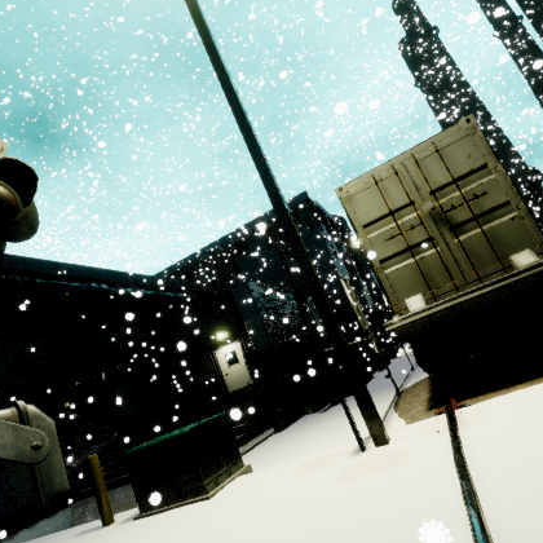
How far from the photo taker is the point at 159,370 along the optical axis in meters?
23.0

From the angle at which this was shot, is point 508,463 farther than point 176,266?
No

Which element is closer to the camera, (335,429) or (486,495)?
(486,495)

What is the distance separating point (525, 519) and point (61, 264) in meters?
21.9

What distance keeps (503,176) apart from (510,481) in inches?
214

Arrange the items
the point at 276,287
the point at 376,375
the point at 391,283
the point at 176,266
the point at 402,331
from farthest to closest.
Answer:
the point at 176,266
the point at 276,287
the point at 376,375
the point at 391,283
the point at 402,331

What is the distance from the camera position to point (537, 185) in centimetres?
7515

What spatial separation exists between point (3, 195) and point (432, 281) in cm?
636

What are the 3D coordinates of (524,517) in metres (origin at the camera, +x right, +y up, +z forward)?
(1.44, -1.42, 2.45)

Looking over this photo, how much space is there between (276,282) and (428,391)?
30.1 m

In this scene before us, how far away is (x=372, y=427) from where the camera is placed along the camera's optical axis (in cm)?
540

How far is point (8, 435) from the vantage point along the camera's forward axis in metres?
2.50

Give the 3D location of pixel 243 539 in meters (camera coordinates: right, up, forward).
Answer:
(-0.26, -2.46, 3.71)

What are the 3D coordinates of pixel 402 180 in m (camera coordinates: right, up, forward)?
(2.30, 1.60, 7.59)

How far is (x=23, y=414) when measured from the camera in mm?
2699

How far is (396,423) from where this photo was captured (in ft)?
23.6

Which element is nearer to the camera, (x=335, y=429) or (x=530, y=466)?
(x=530, y=466)

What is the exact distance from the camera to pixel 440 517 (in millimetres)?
2810

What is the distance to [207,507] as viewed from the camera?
5431mm

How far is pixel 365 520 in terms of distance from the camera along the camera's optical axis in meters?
3.20

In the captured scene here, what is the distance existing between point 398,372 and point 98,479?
12.5 m

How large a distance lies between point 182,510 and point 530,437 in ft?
15.0

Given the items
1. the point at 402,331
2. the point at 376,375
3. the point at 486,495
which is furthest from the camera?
the point at 376,375
